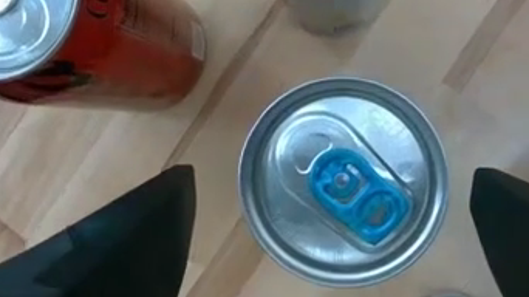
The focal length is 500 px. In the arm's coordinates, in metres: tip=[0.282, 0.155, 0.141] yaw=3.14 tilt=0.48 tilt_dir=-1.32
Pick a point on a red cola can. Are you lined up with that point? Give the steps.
Red cola can: at (22, 13)
Going straight down, the gripper lands at: (337, 185)
Gap right in the image ≈ -0.091 m
Gap up in the image ≈ 0.049 m
Image right, in the arm's axes = (cos(yaw), sin(yaw)) = (cos(3.14), sin(3.14)) = (-1.000, 0.002)
Image up, in the arm's axes = (-sin(yaw), cos(yaw)) = (-0.002, -1.000)
Move = gap right × image right + gap up × image up = -0.091 × (-1.000, 0.002) + 0.049 × (-0.002, -1.000) = (0.091, -0.049) m
Target = tip + move = (0.282, 0.155) + (0.091, -0.049) = (0.373, 0.106) m
Length of the move = √(0.091² + (-0.049)²) = 0.103 m
Lined up (within 0.02 m)? 0.103 ≥ 0.02, so no
